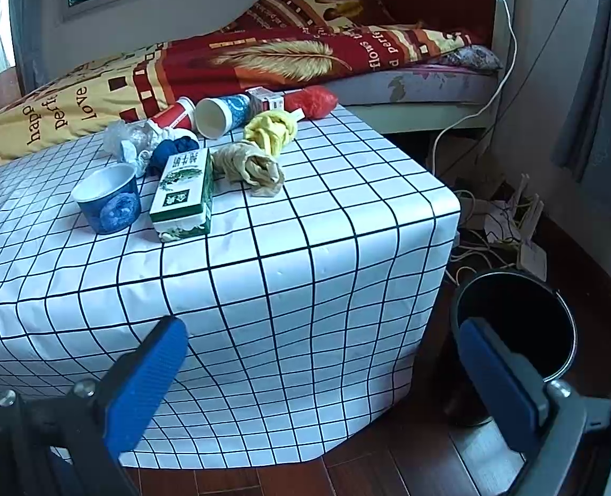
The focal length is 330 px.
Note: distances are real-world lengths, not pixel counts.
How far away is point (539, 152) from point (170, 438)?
4.217ft

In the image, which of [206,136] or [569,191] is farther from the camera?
[569,191]

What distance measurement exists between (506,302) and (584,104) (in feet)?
1.781

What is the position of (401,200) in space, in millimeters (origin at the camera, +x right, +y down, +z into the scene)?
(100, -49, 329)

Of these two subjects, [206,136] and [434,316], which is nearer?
[206,136]

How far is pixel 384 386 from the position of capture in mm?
517

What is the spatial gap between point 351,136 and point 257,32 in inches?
34.18

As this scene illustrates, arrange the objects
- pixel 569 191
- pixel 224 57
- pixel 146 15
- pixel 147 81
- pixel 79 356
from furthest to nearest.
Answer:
pixel 146 15 > pixel 569 191 > pixel 224 57 > pixel 147 81 > pixel 79 356

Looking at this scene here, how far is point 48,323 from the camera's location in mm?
247

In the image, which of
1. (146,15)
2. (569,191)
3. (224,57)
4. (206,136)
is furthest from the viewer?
(146,15)

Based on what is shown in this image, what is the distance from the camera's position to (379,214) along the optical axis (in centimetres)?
31.5

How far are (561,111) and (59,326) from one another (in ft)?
4.096

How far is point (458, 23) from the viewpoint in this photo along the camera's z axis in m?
0.929

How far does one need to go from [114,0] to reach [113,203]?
2.152 m

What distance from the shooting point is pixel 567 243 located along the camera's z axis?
808mm

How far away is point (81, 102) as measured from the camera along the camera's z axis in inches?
23.28

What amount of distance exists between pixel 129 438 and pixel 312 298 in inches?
10.29

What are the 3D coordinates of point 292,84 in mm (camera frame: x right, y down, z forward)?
(-34, -395, 714)

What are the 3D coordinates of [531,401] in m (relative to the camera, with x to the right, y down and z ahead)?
(0.059, 0.042, 0.064)

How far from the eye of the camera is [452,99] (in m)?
0.891

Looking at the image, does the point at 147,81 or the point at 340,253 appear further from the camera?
the point at 147,81

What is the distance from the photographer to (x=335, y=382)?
0.484m

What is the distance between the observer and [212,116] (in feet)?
1.562
